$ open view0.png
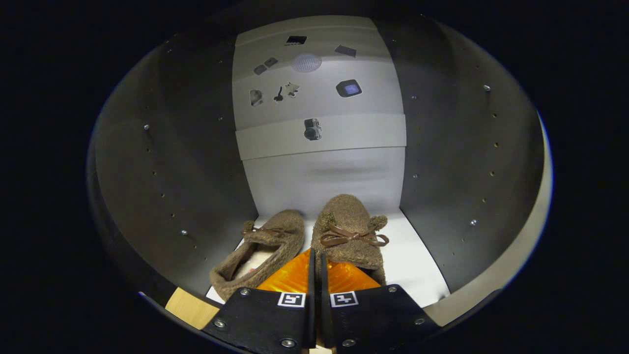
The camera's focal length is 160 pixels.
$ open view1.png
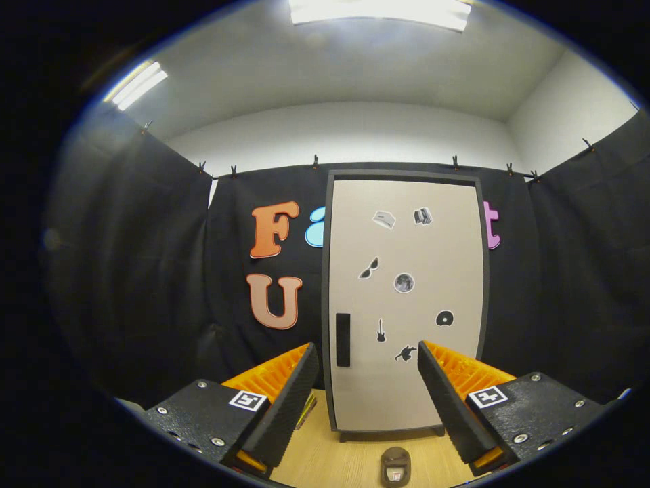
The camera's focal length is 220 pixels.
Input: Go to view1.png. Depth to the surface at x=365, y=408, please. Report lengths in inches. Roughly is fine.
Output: Roughly 15 in
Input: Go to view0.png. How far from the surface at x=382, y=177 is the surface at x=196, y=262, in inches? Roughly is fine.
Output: Roughly 14 in
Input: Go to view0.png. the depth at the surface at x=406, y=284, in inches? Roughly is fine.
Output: Roughly 6 in
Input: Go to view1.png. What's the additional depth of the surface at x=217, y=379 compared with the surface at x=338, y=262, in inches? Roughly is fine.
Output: Roughly 15 in
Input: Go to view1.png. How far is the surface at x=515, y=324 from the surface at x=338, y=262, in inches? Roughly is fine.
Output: Roughly 39 in
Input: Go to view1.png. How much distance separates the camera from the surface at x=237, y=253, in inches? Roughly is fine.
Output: Roughly 43 in
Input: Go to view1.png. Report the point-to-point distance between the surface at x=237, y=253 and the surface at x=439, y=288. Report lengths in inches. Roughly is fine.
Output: Roughly 38 in
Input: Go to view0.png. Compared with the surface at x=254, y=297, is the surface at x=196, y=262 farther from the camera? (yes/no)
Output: Yes
